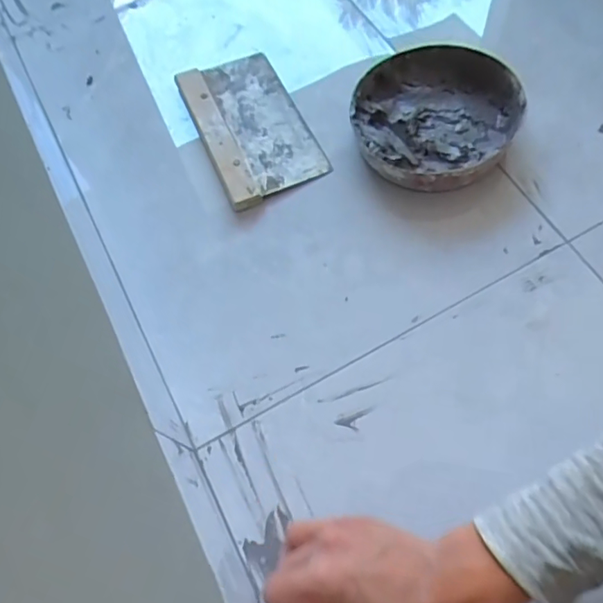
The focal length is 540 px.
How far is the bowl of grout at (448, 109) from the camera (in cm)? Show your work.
Edges: (349, 110), (525, 110)
Actual size ≈ 18.4 cm
Apparent size = 525 - 349 = 176 px
Distance = focal length * actual size / apparent size = 540 * 18.4 / 176 = 56.5 cm
